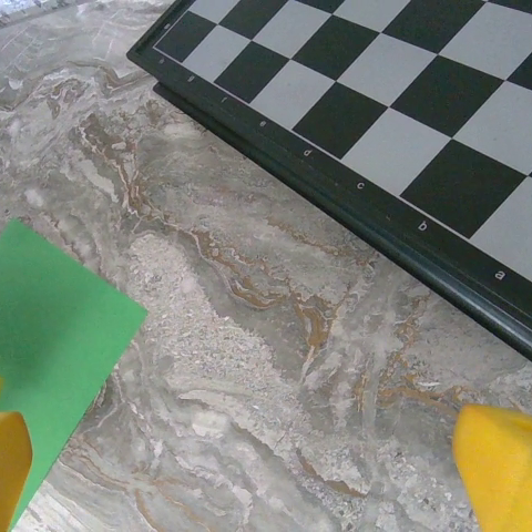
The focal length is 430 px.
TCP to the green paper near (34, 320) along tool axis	22.3 cm
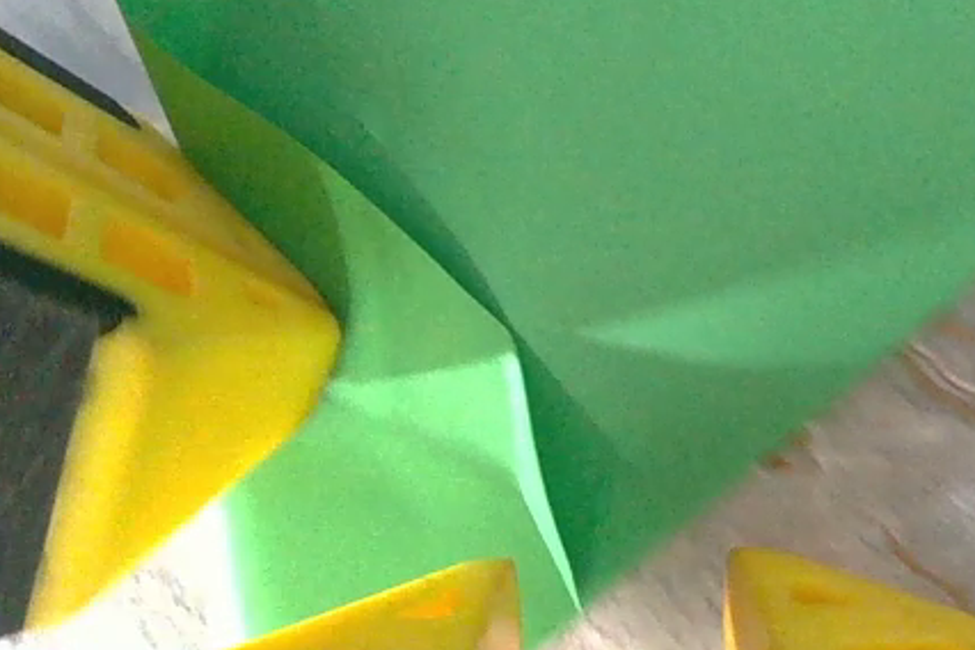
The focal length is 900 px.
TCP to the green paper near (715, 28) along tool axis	2.6 cm
